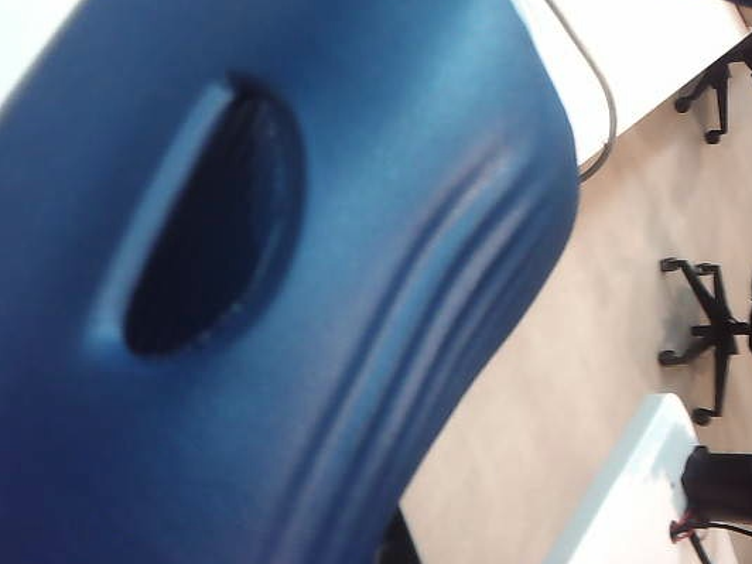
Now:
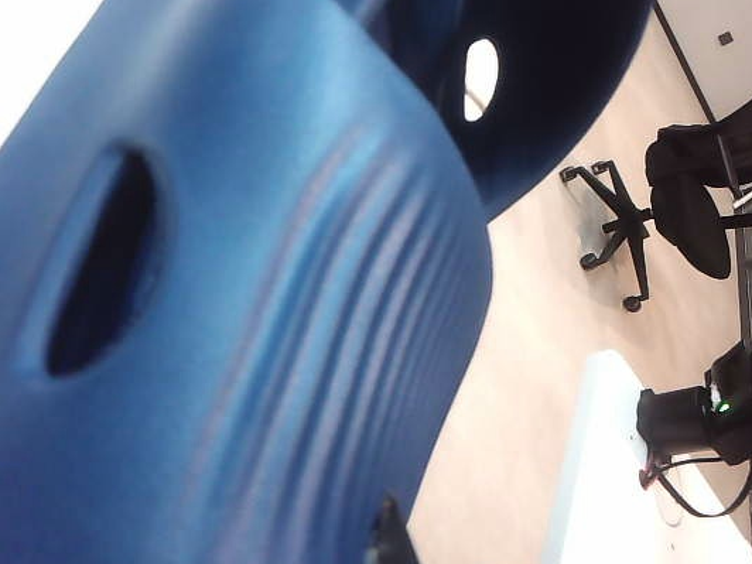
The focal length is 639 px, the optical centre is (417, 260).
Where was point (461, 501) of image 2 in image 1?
[470, 548]
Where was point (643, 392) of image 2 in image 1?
[698, 447]
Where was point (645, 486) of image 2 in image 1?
[674, 539]
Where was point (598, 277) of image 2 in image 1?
[672, 377]
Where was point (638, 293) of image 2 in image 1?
[710, 407]
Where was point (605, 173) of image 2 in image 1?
[709, 276]
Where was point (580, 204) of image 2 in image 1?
[673, 298]
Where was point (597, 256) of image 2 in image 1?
[677, 355]
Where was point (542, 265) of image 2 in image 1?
[617, 344]
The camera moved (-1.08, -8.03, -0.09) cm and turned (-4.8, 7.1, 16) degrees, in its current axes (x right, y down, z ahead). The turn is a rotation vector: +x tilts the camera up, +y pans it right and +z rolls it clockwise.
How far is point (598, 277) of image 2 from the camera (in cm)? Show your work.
In image 1: (672, 377)
Lens distortion: small
With the camera's turn undone = (672, 377) rotated by (4.8, -7.1, -16) degrees = (597, 259)
Disparity in y = 259 - 277 = -18 px
Pixels from centre = 259 - 260 = -1 px
Depth = (focal length × move down - pixels from centre × move ahead) / disparity = (639 × (-8.03) - (-1) × (-0.09)) / (-18) = (-5131.17 - 0.09) / (-18) = -5131.26 / (-18) = 285.1 cm
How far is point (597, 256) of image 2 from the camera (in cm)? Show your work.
In image 1: (677, 355)
Lens distortion: small
With the camera's turn undone = (677, 355) rotated by (4.8, -7.1, -16) degrees = (597, 238)
Disparity in y = 238 - 256 = -18 px
Pixels from centre = 238 - 260 = -22 px
Depth = (focal length × move down - pixels from centre × move ahead) / disparity = (639 × (-8.03) - (-22) × (-0.09)) / (-18) = (-5131.17 - 1.98) / (-18) = -5133.15 / (-18) = 285.2 cm
